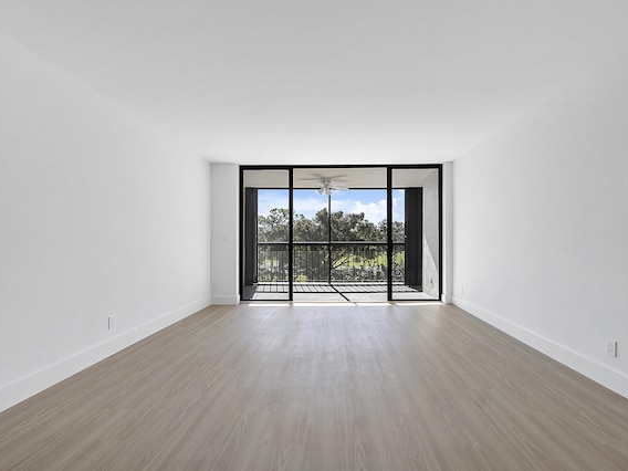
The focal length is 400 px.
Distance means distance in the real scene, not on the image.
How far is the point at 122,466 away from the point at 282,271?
5.91 meters

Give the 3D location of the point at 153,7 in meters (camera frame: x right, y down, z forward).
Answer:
(-0.89, -1.27, 2.27)

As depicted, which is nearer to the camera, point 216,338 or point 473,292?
point 216,338

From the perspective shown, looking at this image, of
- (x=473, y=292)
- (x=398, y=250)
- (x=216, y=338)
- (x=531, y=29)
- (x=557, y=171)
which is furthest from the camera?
(x=398, y=250)

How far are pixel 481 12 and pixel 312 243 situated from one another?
6.38m

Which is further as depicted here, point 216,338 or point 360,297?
point 360,297

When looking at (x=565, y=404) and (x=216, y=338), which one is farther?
(x=216, y=338)

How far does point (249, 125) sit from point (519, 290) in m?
3.42

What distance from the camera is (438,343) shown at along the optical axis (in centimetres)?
409

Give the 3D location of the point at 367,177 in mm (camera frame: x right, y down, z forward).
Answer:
(1042, -1122, 7707)

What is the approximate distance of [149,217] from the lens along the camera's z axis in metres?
4.62

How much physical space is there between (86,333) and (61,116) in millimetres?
1766

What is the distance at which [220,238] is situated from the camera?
262 inches

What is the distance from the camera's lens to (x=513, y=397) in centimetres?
267

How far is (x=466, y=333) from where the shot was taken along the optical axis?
4.51m

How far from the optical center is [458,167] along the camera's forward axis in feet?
20.7

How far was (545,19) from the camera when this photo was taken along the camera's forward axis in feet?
7.53

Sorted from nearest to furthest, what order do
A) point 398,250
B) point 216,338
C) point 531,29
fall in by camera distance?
point 531,29
point 216,338
point 398,250

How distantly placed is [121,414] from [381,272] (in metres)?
6.46

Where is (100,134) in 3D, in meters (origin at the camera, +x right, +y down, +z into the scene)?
(-1.92, -0.91, 3.68)

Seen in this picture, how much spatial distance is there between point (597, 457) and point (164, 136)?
500 cm

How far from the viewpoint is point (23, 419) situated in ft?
8.03

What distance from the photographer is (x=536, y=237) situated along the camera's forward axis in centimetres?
382
